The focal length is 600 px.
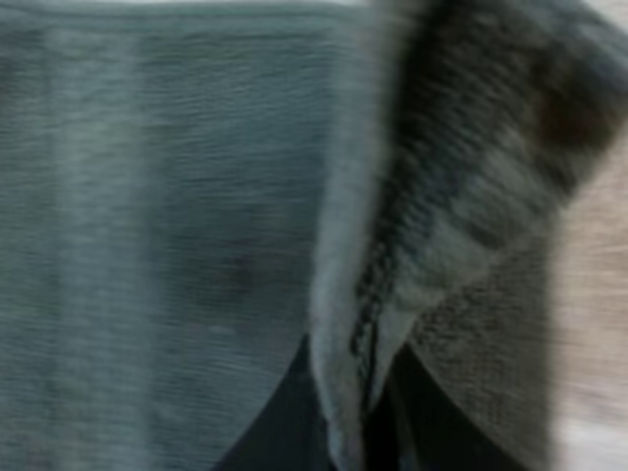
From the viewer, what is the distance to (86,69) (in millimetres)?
147

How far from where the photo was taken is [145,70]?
0.477ft

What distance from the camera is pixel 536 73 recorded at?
132 millimetres

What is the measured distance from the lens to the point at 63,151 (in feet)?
0.490

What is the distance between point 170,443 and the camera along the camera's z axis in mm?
150

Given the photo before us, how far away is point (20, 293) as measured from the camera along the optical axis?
0.155m

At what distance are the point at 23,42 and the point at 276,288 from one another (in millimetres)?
87

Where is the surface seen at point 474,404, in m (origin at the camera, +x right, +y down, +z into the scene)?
(0.036, 0.037, 0.140)

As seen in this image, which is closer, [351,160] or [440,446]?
[440,446]

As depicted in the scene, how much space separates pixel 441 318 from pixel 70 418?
3.83 inches

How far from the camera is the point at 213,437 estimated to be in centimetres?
14.8

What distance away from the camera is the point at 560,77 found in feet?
0.433

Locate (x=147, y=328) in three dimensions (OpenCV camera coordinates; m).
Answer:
(-0.043, 0.021, 0.149)

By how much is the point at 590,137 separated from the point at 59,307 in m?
0.133

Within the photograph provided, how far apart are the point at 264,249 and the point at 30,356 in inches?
2.70

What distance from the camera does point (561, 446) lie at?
141 mm

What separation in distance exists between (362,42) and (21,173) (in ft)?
0.297

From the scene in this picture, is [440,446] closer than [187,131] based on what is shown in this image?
Yes

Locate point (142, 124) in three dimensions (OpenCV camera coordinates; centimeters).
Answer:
(-4.3, -2.9, 14.7)

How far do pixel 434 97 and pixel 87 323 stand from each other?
3.97 inches
